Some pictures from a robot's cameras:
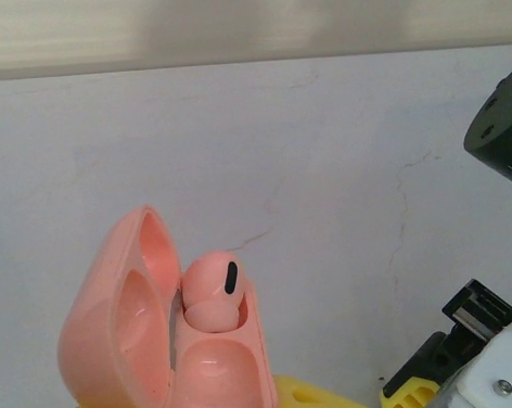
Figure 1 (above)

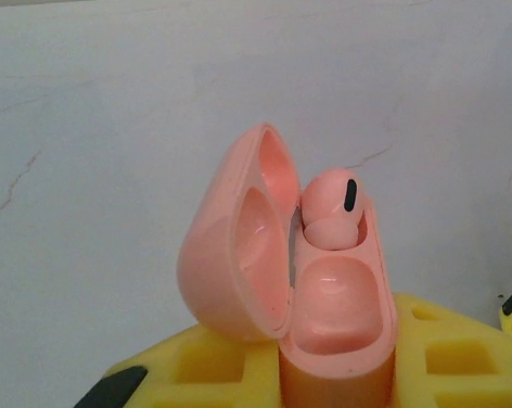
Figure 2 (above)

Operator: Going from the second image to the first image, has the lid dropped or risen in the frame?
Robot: dropped
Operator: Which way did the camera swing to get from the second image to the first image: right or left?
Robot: right
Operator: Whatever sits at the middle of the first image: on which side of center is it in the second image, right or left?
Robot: right
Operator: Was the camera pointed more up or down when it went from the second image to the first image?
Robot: up
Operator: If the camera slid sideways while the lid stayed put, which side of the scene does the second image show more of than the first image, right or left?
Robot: left
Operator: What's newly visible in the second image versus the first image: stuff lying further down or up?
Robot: down
